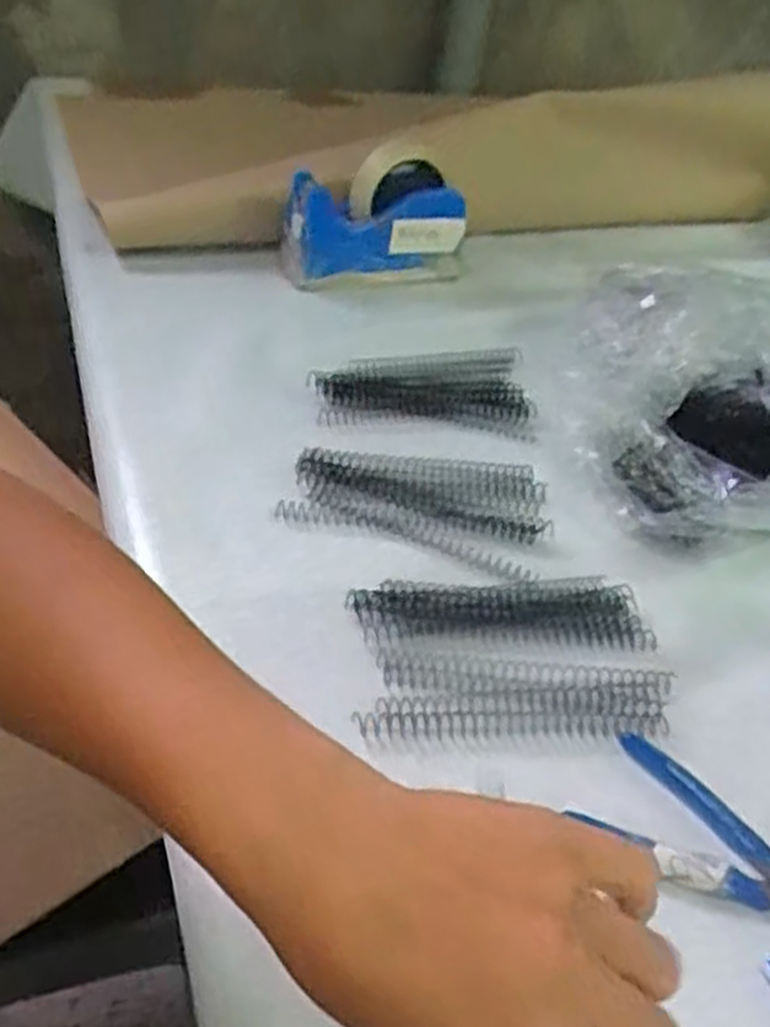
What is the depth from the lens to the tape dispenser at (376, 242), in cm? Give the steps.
Edge pixels: (282, 230), (467, 217)
Real size parallel to the image plane ≈ 16.3 cm
Apparent size = √((467 − 282)² + (230 − 217)²) = 185 px
Focal length ≈ 930 px
Depth = focal length × real size / apparent size = 930 × 16.3 / 185 = 81.9 cm
